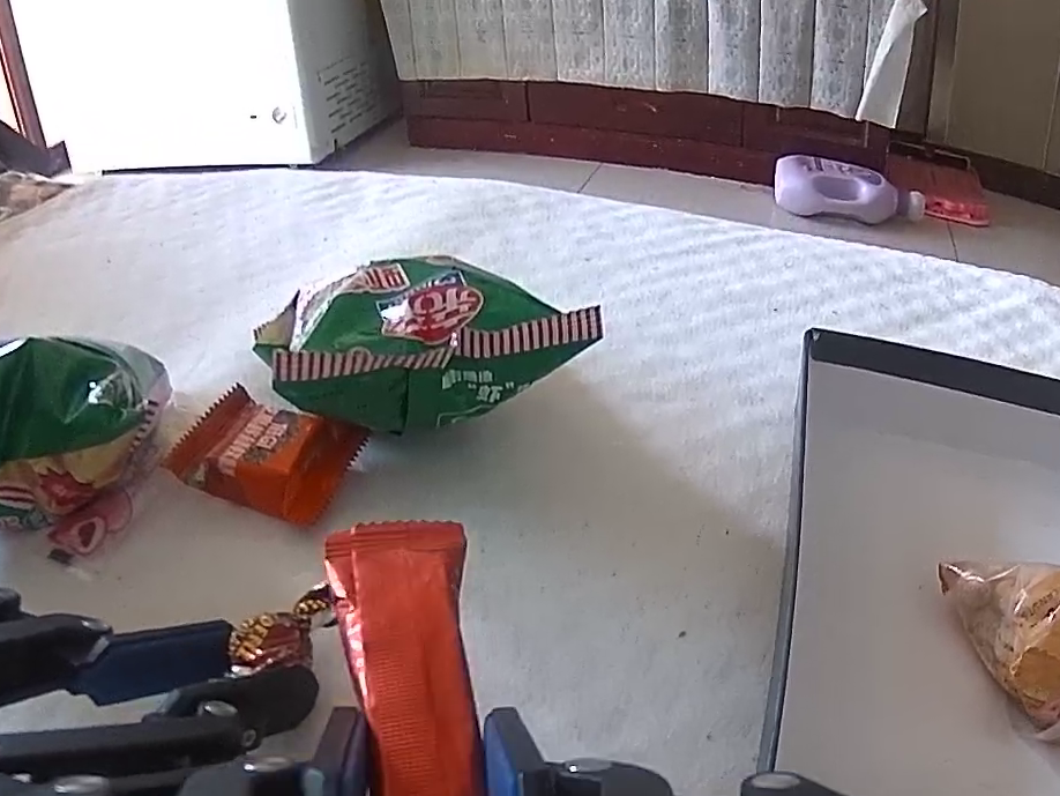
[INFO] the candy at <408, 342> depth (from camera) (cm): 29.0
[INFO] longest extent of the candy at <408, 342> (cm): 11.7
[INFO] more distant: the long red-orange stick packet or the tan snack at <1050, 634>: tan snack
